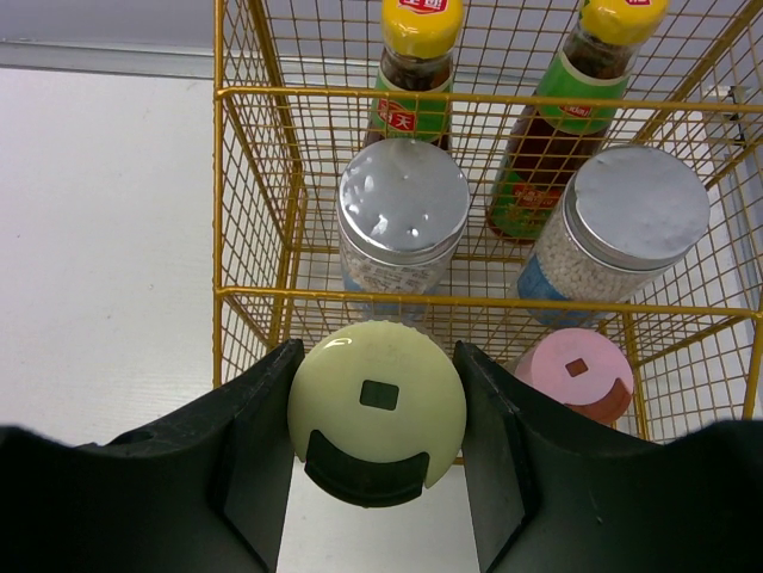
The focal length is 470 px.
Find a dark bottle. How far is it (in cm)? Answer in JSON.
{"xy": [552, 140], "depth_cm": 21.8}
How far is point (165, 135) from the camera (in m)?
0.431
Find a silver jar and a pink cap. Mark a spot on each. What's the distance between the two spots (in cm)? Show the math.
Silver jar: pixel (403, 191), depth: about 19.8 cm
Pink cap: pixel (576, 367), depth: about 21.3 cm
Offset across the image: about 11.0 cm
Depth offset = 21.3 - 19.8 = 1.5 cm
Total distance = sqrt(offset across the image^2 + depth offset^2) = sqrt(11.0^2 + 1.5^2) = 11.1 cm
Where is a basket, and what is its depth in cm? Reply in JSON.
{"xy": [689, 361], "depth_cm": 32.8}
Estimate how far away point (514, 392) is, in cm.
9.7
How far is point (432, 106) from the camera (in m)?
0.211
